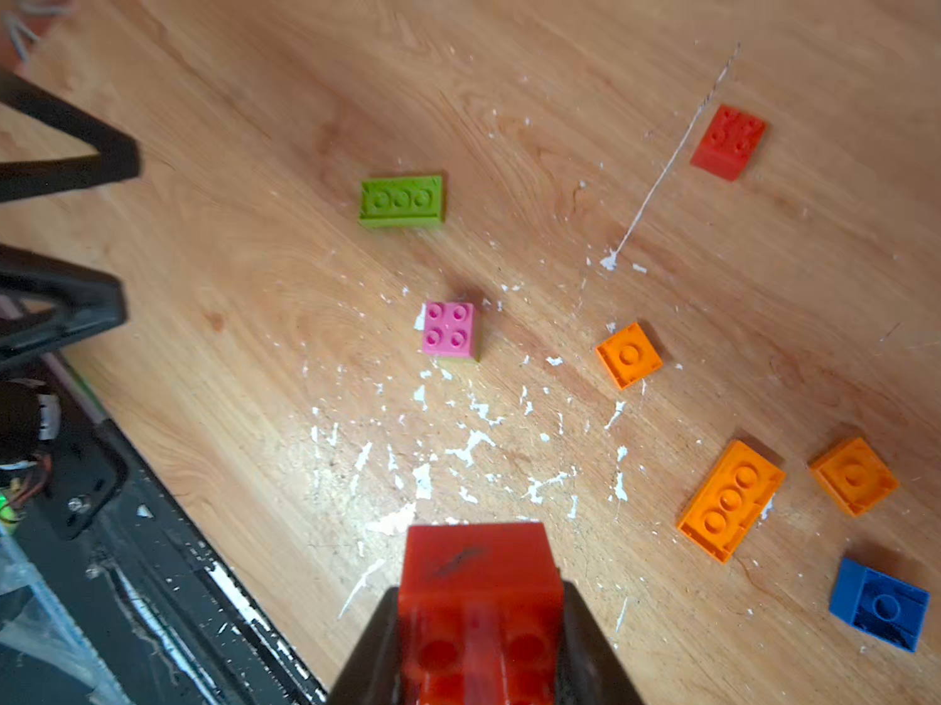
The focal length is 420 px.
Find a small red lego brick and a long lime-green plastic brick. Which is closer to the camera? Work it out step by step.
Small red lego brick: at (725, 150), depth ≈ 27.6 cm
Long lime-green plastic brick: at (402, 202), depth ≈ 32.2 cm
Compare the depths: 27.6 < 32.2
Closer to the camera: small red lego brick
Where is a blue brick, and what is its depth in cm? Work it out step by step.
Location: (879, 604)
Edges: (867, 633), (890, 577)
Size in pixels = sqrt((890 - 867)^2 + (633 - 577)^2) = 61 px
True size ≈ 3.2 cm
Depth = focal length * true size / size in pixels = 420 * 3.2 / 61 = 22.0 cm
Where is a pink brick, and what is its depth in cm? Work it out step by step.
Location: (449, 333)
Edges: (424, 328), (474, 331)
Size in pixels = sqrt((474 - 424)^2 + (331 - 328)^2) = 50 px
True size ≈ 3.3 cm
Depth = focal length * true size / size in pixels = 420 * 3.3 / 50 = 27.7 cm
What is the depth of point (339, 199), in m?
0.342
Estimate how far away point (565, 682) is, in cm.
8.0
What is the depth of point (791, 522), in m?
0.262
